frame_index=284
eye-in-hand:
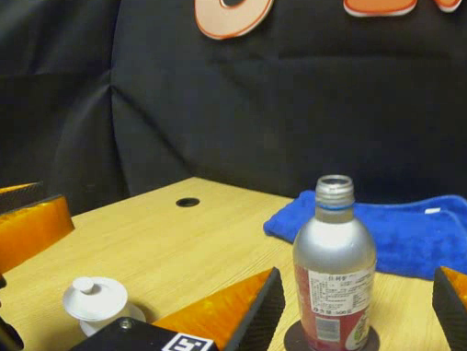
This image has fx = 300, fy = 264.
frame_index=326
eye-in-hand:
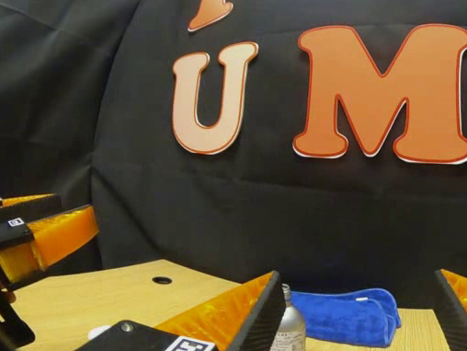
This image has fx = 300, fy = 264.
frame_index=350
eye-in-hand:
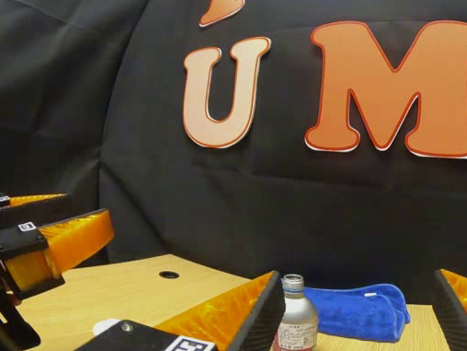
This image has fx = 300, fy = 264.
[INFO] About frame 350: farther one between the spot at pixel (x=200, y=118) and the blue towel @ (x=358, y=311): The spot at pixel (x=200, y=118).
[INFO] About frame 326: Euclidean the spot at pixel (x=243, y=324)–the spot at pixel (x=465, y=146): 50.3 cm.
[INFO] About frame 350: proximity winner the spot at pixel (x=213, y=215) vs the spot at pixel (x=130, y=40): The spot at pixel (x=213, y=215).
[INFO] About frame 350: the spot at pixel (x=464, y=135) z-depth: 39.6 cm.
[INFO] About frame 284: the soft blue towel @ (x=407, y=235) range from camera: 36.9 cm.
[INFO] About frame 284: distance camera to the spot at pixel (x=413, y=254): 33.0 cm.
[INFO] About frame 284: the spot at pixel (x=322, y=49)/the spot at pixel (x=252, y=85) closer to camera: The spot at pixel (x=322, y=49).
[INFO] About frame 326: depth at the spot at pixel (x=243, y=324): 10.9 cm.
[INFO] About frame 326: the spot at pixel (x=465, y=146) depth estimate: 39.3 cm.
